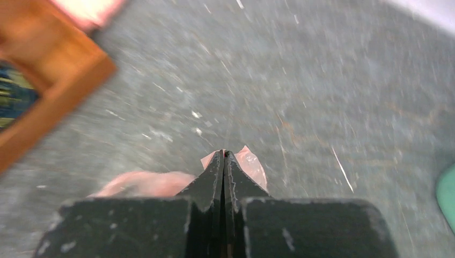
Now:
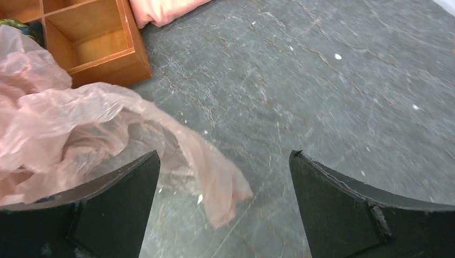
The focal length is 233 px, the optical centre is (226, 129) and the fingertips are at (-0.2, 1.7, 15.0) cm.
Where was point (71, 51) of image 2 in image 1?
[37, 76]
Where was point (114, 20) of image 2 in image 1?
[58, 33]
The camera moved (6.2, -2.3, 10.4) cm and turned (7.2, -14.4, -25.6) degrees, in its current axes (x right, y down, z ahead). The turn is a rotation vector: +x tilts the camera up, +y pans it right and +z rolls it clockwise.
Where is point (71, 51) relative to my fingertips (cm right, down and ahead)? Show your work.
Match in image 1: (37, 76)
Lens distortion: small
Without the rotation = (37, 76) rotated by (-7.2, 14.4, 25.6) degrees = (149, 58)
Shift in x = 149 − 71 = 78 px
Pixels from centre = 149 − 226 = -77 px
Depth = (focal length × move right − pixels from centre × move ahead) ÷ shift = (233 × 6.2 − (-77) × 10.4) ÷ 78 = (1444.6 − (-800.8)) ÷ 78 = 2245.4 ÷ 78 = 28.8 cm
Right of the camera ≈ -19.4 cm
Down from the camera ≈ -9.7 cm
Offset = (right, down, depth) − fingertips = (-19.4, -9.7, 28.8) − (-0.2, 1.7, 15.0) = (-19.2, -11.4, 13.8) cm
Would closing now pinch that exact spot? no
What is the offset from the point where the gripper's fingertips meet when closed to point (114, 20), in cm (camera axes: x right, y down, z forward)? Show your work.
Match in image 1: (58, 33)
Lens distortion: small
Without the rotation = (58, 33) rotated by (-7.2, 14.4, 25.6) degrees = (180, 32)
Shift in x = 180 − 114 = 66 px
Pixels from centre = 180 − 226 = -46 px
Depth = (focal length × move right − pixels from centre × move ahead) ÷ shift = (233 × 6.2 − (-46) × 10.4) ÷ 66 = (1444.6 − (-478.4)) ÷ 66 = 1923 ÷ 66 = 29.1 cm
Right of the camera ≈ -14.2 cm
Down from the camera ≈ -13.8 cm
Offset = (right, down, depth) − fingertips = (-14.2, -13.8, 29.1) − (-0.2, 1.7, 15.0) = (-14.0, -15.5, 14.1) cm
Would closing now pinch that exact spot? no
